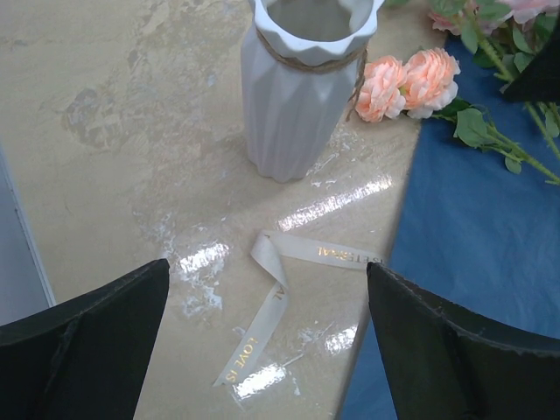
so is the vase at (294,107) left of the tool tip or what No.
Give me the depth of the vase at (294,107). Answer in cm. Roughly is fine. 22 centimeters.
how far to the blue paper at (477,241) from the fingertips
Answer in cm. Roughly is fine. 35 centimeters.
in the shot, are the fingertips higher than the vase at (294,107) No.
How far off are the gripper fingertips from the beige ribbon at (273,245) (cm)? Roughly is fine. 22 centimeters.
